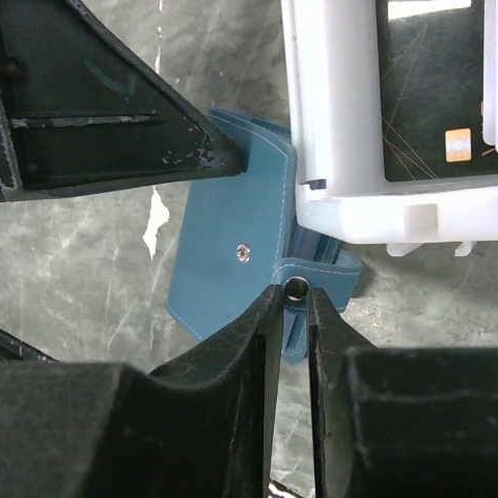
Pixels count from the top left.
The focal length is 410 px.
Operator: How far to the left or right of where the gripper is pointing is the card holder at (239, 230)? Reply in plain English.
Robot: Best guess: 3 cm to the left.
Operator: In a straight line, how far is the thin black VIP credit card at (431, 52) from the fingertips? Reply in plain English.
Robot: approx 10 cm
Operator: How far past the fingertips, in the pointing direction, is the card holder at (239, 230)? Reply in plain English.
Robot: 4 cm.
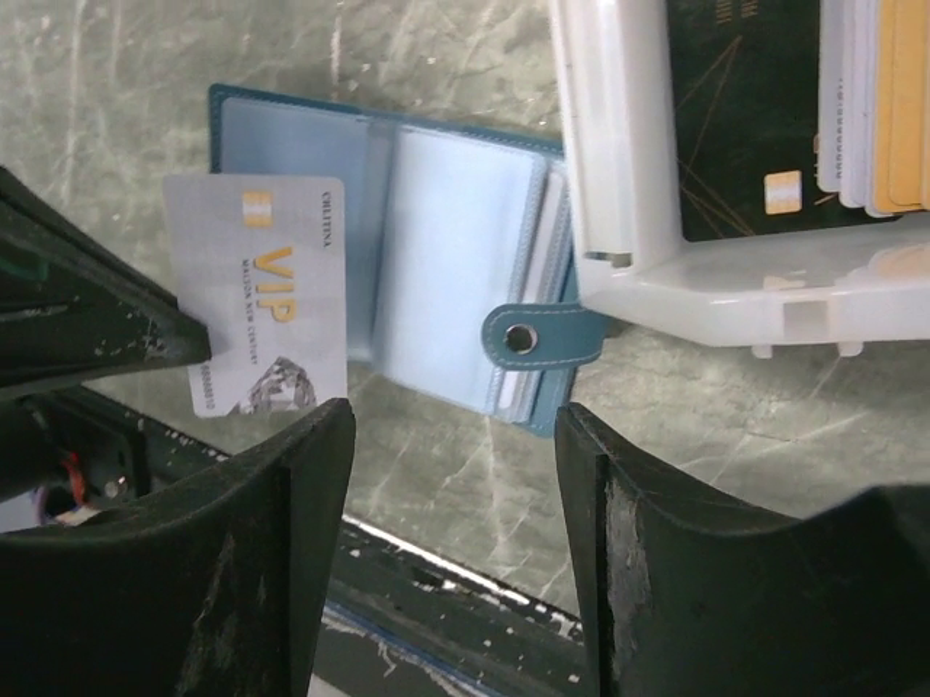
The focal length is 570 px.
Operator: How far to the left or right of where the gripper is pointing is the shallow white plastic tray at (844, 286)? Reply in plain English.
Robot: Best guess: 7 cm to the right.
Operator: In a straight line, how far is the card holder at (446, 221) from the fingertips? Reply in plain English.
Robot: approx 8 cm
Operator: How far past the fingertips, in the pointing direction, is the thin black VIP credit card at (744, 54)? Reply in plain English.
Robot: 8 cm.
